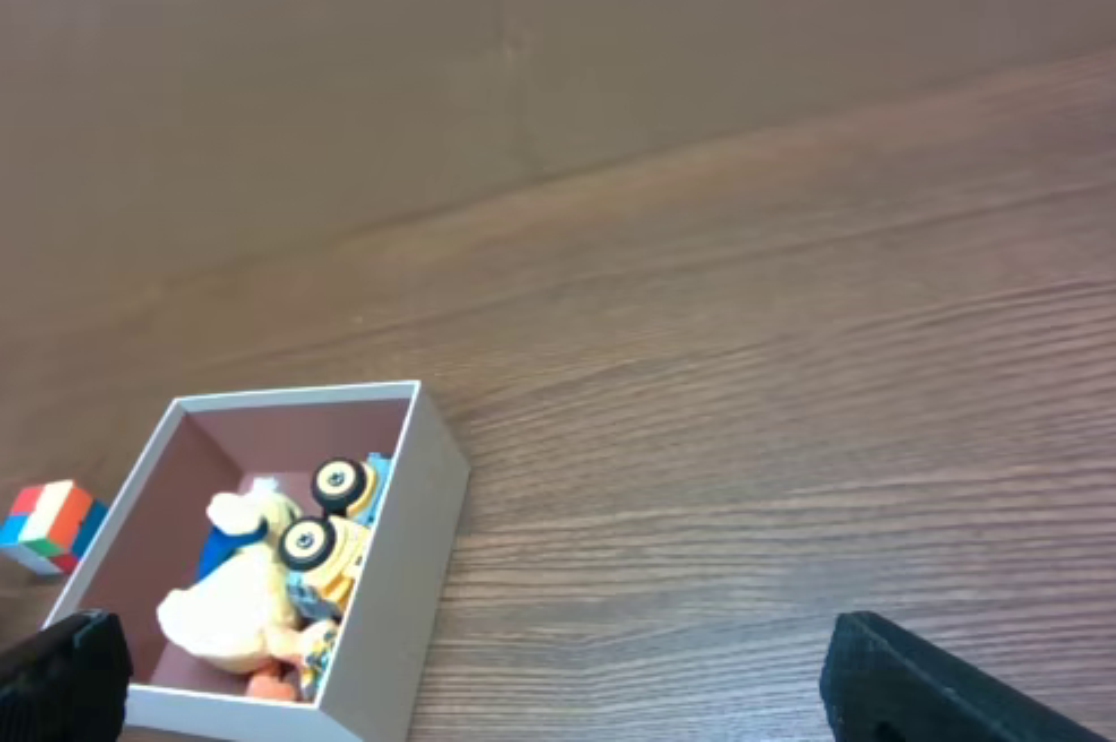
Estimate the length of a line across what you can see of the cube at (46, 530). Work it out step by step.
Physical span ~ 6.8 cm
Opposite edges: (26, 564), (74, 485)
Span in pixels = sqrt((74 - 26)**2 + (564 - 485)**2) = 92 px
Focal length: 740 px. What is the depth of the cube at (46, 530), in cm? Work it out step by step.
Distance = focal length * physical span / span in pixels = 740 * 6.8 / 92 = 54.7 cm
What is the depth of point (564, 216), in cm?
64.9
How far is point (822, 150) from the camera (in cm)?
59.1
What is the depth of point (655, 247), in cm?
58.1
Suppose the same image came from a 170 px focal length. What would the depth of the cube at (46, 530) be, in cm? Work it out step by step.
Distance = focal length * physical span / span in pixels = 170 * 6.8 / 92 = 12.6 cm
